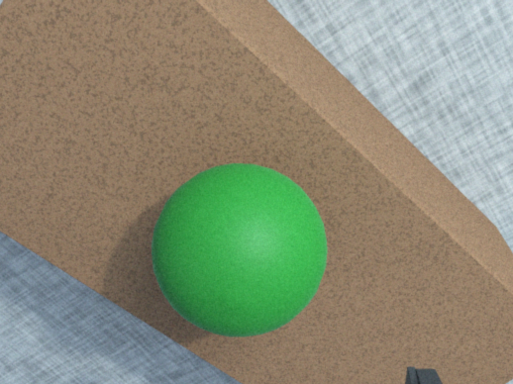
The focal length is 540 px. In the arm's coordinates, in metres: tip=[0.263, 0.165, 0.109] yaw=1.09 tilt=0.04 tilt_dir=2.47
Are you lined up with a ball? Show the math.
Ball: pixel (239, 249)
Spot straight below the gripper: (217, 257)
Offset right in the image ≈ 0.005 m
Offset up in the image ≈ 0.001 m
Image right, in the arm's axes = (cos(yaw), sin(yaw)) = (cos(1.09), sin(1.09)) = (0.462, 0.887)
Image up, in the arm's axes = (-sin(yaw), cos(yaw)) = (-0.887, 0.462)
Move = offset right × image right + offset up × image up = 0.005 × (0.462, 0.887) + 0.001 × (-0.887, 0.462) = (0.001, 0.005) m
Target = tip + move = (0.263, 0.165) + (0.001, 0.005) = (0.264, 0.170) m
Distance to move = √(0.001² + 0.005²) = 0.005 m
Lined up (within 0.02 m)? 0.005 < 0.02, so yes
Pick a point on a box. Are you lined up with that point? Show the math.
Box: pixel (193, 97)
Spot straight below the gripper: (217, 257)
Offset right in the image ≈ -0.010 m
Offset up in the image ≈ 0.024 m
Image right, in the arm's axes = (cos(yaw), sin(yaw)) = (cos(1.09), sin(1.09)) = (0.462, 0.887)
Image up, in the arm's axes = (-sin(yaw), cos(yaw)) = (-0.887, 0.462)
Move = offset right × image right + offset up × image up = -0.010 × (0.462, 0.887) + 0.024 × (-0.887, 0.462) = (-0.026, 0.002) m
Target = tip + move = (0.263, 0.165) + (-0.026, 0.002) = (0.237, 0.167) m
Distance to move = √((-0.026)² + 0.002²) = 0.026 m
Lined up (within 0.02 m)? 0.026 ≥ 0.02, so no
